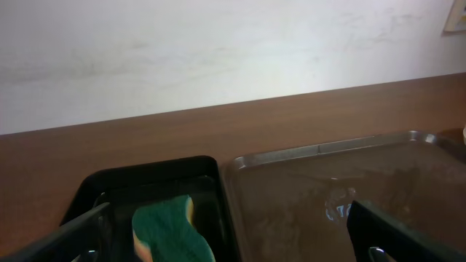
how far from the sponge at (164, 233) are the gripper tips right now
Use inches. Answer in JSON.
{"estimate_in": 7.5}
